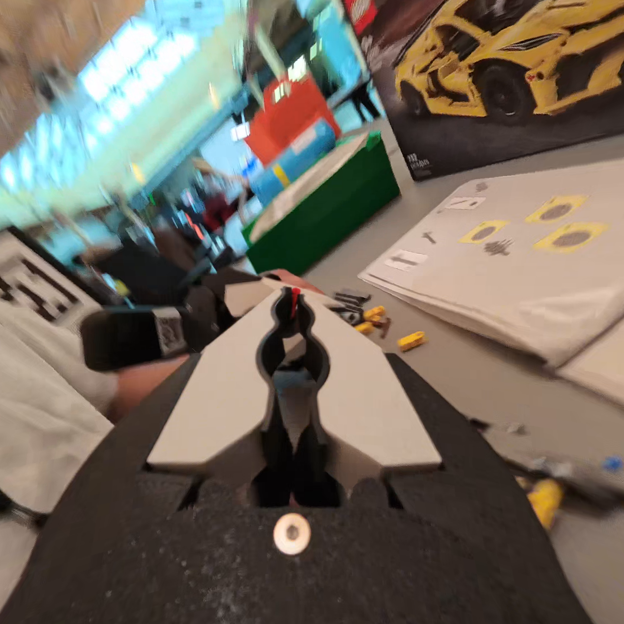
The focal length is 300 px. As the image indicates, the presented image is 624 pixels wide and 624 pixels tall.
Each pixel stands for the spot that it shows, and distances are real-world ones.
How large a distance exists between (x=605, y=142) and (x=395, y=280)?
231 mm

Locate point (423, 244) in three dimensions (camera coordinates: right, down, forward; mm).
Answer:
(134, -80, 373)

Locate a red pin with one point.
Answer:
(294, 296)

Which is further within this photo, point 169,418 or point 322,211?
point 322,211

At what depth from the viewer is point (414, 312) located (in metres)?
0.30

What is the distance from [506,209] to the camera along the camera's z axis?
0.33 metres

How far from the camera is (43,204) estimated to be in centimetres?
462.8

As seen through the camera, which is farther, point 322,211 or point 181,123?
point 181,123

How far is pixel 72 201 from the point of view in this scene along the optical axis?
4791mm

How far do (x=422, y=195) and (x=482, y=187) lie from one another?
10.4cm

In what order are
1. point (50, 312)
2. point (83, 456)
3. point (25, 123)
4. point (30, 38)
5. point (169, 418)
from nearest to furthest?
point (169, 418), point (83, 456), point (50, 312), point (30, 38), point (25, 123)

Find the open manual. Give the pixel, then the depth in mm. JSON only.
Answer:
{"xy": [527, 264], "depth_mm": 244}

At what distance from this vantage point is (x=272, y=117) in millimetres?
1249

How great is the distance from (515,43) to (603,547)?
1.354ft

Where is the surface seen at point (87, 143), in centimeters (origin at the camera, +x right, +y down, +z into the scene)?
(-346.2, -257.4, 457.2)

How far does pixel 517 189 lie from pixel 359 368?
0.35 metres

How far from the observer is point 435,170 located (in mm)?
483

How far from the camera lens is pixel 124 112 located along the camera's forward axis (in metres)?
4.60

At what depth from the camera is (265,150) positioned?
4.637 feet
